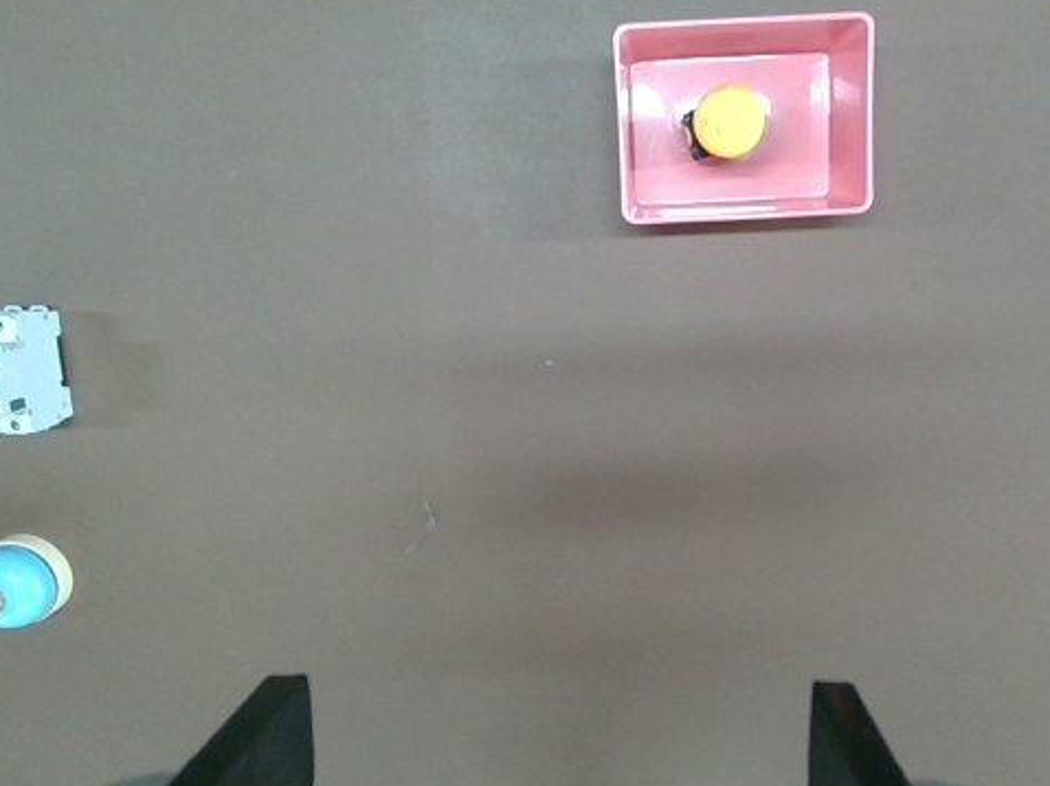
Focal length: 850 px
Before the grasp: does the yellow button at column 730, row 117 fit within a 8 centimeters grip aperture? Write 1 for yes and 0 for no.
1
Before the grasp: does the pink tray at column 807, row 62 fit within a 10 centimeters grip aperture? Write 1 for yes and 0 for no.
0
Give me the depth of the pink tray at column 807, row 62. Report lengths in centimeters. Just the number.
53.0
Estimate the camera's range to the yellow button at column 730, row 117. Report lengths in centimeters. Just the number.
46.1
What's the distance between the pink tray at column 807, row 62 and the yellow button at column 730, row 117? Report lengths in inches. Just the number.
4.2
